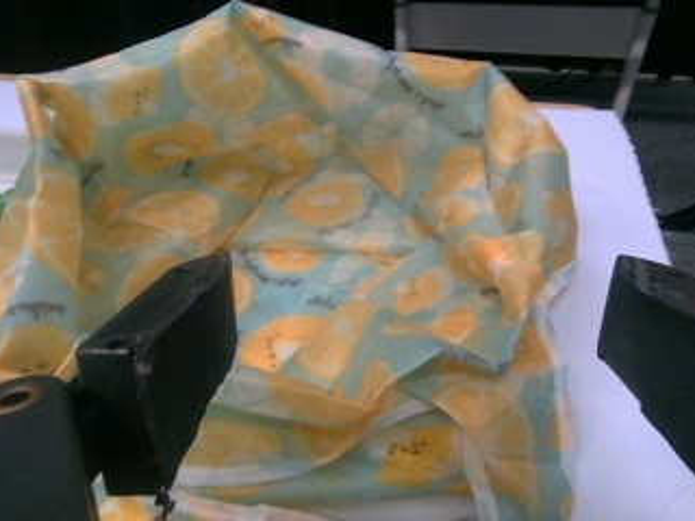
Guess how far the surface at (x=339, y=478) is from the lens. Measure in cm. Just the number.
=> 15.7
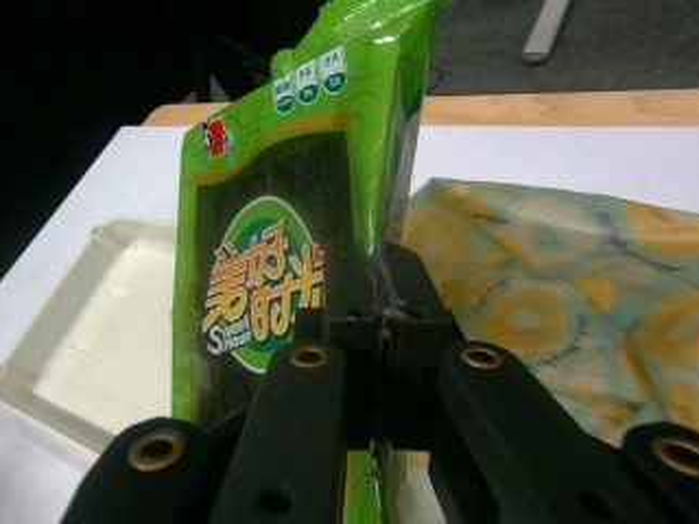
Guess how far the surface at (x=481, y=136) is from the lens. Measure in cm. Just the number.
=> 42.8
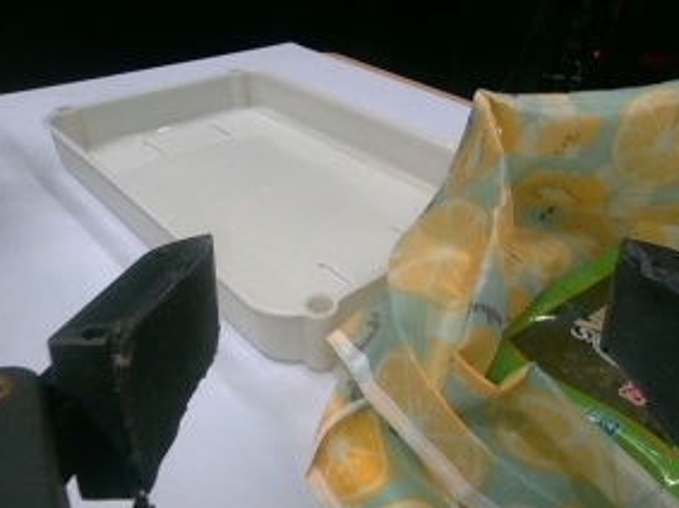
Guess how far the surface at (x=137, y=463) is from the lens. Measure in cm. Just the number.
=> 6.9
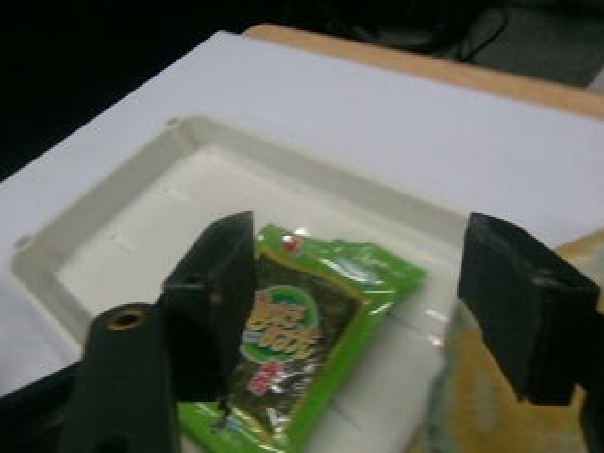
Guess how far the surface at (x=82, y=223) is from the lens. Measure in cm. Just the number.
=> 35.7
